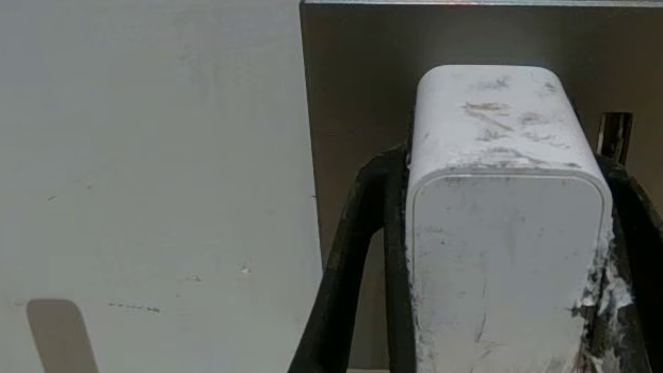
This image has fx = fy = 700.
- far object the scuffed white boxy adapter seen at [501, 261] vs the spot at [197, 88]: the spot at [197, 88]
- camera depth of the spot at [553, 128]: 10.4 centimetres
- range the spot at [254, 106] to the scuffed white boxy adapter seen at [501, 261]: 7.6 centimetres
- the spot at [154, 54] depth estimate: 15.5 centimetres
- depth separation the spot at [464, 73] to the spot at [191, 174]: 3.6 centimetres
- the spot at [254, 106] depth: 15.6 centimetres
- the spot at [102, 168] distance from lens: 16.9 centimetres
